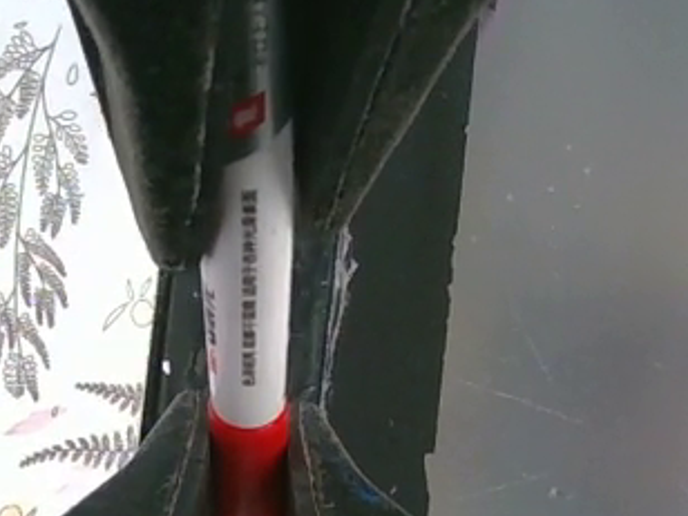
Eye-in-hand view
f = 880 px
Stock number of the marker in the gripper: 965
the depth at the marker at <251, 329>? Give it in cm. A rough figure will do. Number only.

10

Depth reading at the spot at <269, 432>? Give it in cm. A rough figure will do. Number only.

11

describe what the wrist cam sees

Dark gripper fingers are around a white marker with a red end and small dark printed text along its barrel. Behind it is a dark strip, with a plant-patterned white surface on the left and a plain grey, lightly scuffed surface on the right.

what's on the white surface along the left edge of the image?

It's a printed pattern of leafy, fern-like plants, mostly in grey and black line art.

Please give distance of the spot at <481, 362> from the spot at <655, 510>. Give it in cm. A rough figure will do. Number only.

14

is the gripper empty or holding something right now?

holding something

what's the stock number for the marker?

The marker's stock number is 965.

